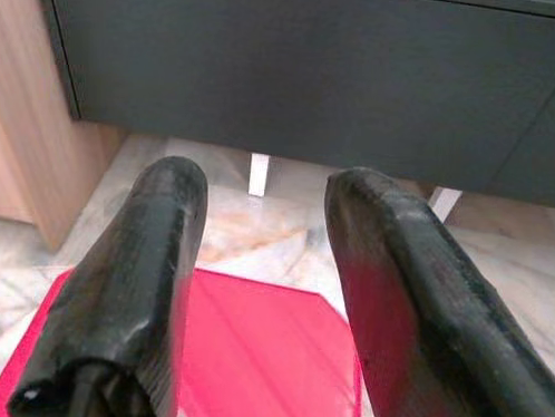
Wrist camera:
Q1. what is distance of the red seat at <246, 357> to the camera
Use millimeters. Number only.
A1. 368

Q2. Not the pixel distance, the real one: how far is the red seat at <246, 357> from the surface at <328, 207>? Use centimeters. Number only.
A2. 29.4

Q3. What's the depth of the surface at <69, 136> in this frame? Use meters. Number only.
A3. 0.824

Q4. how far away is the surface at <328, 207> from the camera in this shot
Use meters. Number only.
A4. 0.102

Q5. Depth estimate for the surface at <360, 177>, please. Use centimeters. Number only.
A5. 8.9

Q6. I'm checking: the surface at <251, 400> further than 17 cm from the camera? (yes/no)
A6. Yes.

